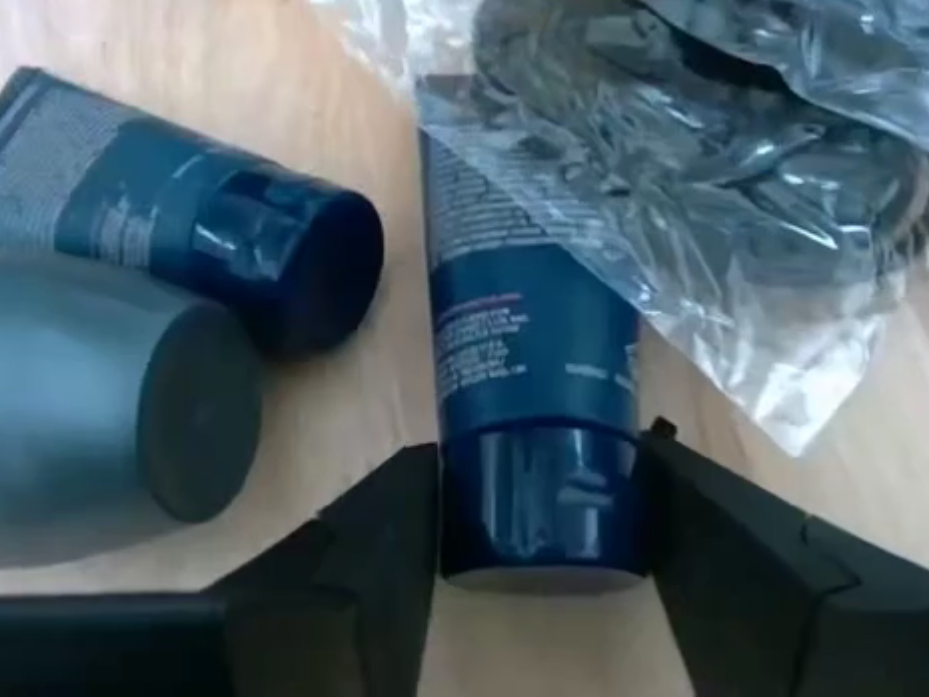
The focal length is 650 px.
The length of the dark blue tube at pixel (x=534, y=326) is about 5.7 cm.
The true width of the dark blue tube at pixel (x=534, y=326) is 3.0 cm.
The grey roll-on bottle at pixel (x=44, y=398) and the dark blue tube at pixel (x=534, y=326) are 6.7 cm apart.
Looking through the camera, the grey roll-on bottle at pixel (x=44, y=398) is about 8.5 cm away.
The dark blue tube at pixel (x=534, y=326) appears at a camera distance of 9.6 cm.
